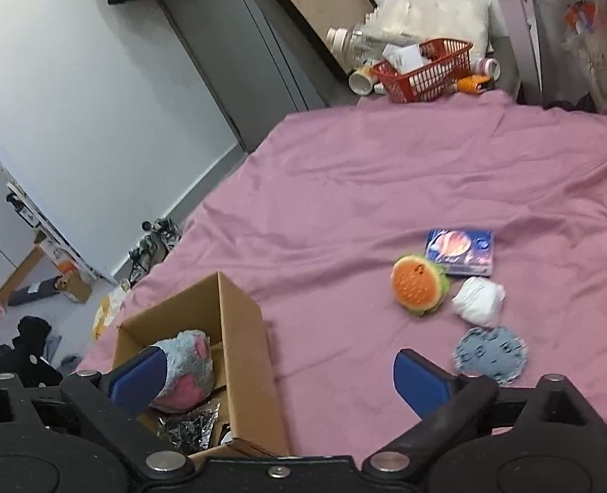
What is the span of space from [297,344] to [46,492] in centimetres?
36.8

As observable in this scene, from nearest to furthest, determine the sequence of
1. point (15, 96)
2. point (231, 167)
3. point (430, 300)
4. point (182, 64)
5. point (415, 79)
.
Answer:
point (430, 300) → point (415, 79) → point (15, 96) → point (182, 64) → point (231, 167)

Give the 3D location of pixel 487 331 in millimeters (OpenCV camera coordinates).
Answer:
(164, 74, 303)

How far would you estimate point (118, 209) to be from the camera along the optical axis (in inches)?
56.40

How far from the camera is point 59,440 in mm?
51

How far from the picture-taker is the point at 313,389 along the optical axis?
350 mm

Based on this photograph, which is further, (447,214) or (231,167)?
(231,167)

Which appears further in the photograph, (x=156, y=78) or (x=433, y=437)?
(x=156, y=78)

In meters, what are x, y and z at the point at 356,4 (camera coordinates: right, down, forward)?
(0.163, -0.698, 0.936)

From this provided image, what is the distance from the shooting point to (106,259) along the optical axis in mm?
1424

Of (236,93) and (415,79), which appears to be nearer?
(415,79)

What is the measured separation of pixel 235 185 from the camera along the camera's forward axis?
69.7 cm

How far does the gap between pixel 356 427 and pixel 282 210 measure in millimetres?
359

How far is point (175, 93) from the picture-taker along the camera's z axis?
5.031 ft

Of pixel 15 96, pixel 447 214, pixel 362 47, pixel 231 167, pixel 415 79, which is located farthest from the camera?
pixel 231 167

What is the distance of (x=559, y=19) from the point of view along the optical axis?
65.4 centimetres

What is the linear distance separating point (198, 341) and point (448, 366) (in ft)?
0.826

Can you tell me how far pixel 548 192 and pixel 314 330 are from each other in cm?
30.7

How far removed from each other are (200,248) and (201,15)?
4.026 feet

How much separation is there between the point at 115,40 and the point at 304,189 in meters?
1.247

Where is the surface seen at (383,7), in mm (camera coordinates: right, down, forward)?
(238, -680, 915)

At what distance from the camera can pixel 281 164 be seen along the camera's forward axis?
67.5cm

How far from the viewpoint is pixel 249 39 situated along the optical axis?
4.364 feet
